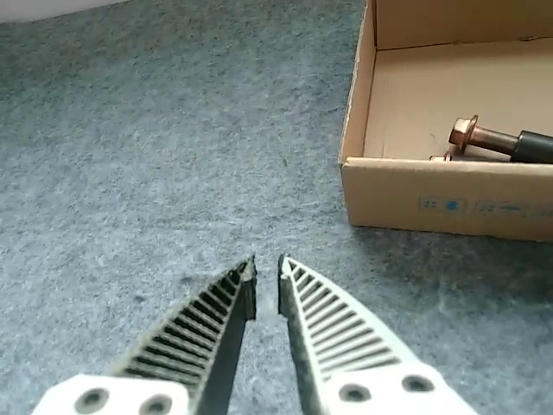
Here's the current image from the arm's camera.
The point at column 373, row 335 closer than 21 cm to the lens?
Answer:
Yes.
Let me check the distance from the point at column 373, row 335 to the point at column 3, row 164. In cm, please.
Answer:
34.4 cm.
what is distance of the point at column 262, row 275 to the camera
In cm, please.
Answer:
20.6 cm.
